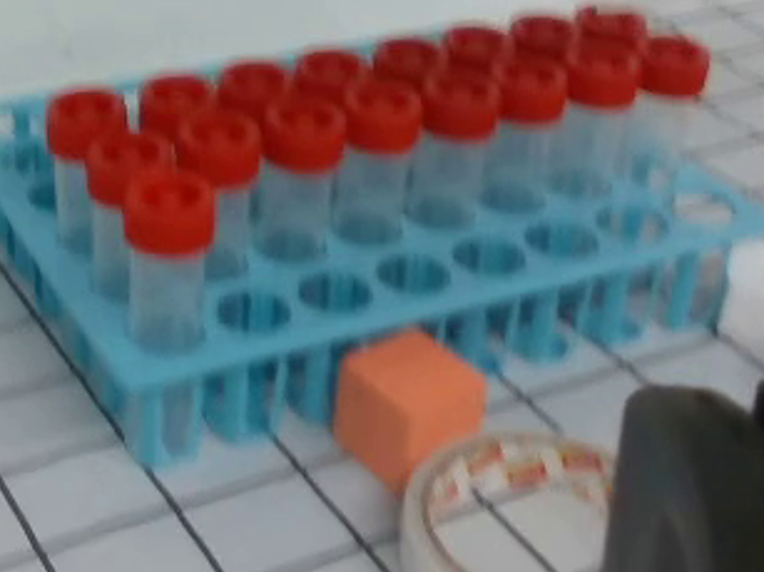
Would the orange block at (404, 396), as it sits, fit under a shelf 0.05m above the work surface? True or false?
True.
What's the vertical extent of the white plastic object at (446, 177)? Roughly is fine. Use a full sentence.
The white plastic object at (446, 177) stands 0.08m high.
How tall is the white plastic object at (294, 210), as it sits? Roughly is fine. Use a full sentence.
The white plastic object at (294, 210) stands 0.08m high.
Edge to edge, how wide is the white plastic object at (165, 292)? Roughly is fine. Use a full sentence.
From the image, the width of the white plastic object at (165, 292) is estimated at 0.02m.
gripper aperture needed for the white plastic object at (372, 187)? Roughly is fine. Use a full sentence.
The width of the white plastic object at (372, 187) is 0.02m.
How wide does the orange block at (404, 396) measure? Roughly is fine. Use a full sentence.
To fit around the orange block at (404, 396), the fingers should spread 0.04m.
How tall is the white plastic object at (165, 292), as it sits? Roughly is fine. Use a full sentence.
As it sits, the white plastic object at (165, 292) is 0.08m tall.
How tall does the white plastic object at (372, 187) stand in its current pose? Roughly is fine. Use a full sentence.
As it sits, the white plastic object at (372, 187) is 0.08m tall.
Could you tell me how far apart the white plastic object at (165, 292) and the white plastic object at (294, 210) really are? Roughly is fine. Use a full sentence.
The real-world distance between the white plastic object at (165, 292) and the white plastic object at (294, 210) is approximately 0.07m.
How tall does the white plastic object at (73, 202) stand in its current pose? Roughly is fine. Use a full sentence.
The white plastic object at (73, 202) rises 0.08m from the work surface.
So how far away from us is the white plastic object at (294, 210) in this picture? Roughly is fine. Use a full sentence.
As far as I can tell, the white plastic object at (294, 210) is 0.53m from the camera.
